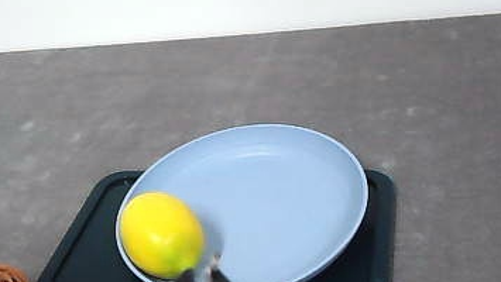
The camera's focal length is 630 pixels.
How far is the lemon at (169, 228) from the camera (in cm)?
45.8
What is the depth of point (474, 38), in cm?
68.5
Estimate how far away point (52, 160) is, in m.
0.67
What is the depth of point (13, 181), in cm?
64.8
